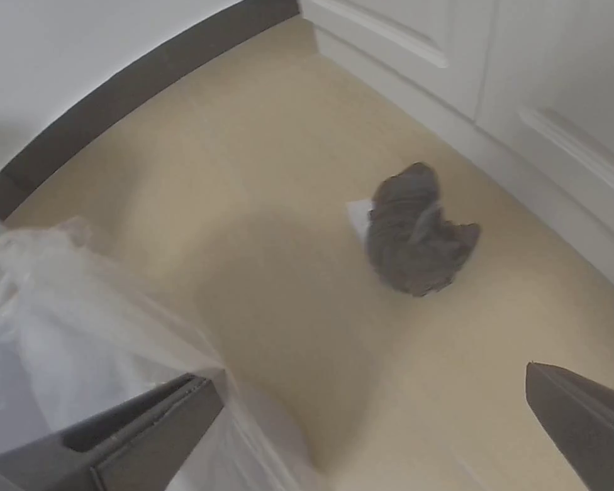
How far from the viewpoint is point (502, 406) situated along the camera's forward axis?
10.69 inches

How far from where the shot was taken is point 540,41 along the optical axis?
17.8 centimetres

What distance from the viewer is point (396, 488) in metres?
0.271

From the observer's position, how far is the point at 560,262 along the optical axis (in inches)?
12.08

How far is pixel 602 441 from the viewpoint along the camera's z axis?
47 millimetres

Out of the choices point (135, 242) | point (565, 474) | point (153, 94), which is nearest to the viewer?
point (565, 474)

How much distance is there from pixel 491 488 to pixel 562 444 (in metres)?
0.276

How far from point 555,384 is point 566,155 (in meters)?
0.256

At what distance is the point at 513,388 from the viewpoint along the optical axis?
0.903 feet

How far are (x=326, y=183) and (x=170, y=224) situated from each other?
0.246m

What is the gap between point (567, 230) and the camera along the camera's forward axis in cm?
29.6

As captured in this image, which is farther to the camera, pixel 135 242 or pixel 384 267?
pixel 135 242

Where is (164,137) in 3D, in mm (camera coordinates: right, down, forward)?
(-281, -201, 595)

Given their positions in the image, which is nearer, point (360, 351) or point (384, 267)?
point (384, 267)

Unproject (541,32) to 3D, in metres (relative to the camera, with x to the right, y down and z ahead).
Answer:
(0.174, -0.162, 0.173)

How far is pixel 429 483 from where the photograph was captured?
26.3 cm

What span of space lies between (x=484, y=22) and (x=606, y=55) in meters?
0.114

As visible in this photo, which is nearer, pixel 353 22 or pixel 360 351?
pixel 360 351

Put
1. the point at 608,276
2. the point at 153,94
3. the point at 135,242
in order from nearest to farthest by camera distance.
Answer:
the point at 608,276
the point at 135,242
the point at 153,94

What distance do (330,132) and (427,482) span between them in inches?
18.51

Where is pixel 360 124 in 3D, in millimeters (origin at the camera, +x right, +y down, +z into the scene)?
(80, -188, 477)

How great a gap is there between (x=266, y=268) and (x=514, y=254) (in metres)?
0.302

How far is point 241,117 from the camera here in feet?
1.831
